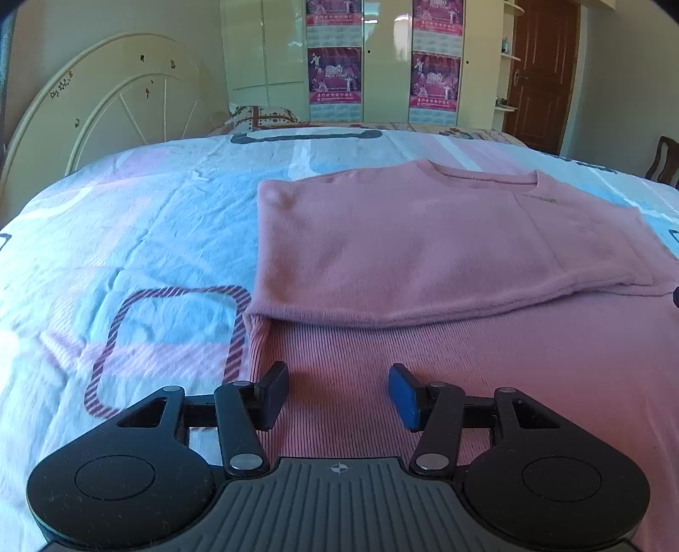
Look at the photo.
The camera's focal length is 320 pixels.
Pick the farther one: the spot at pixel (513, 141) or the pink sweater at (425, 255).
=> the spot at pixel (513, 141)
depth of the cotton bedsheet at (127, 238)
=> 26.0 cm
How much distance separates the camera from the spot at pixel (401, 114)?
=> 209.0 cm
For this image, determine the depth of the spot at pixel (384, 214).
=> 27.2 cm
